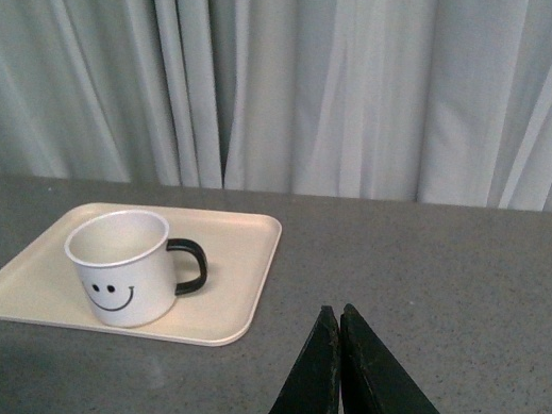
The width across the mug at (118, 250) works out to 11 centimetres.
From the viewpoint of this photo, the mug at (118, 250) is 46 centimetres away.
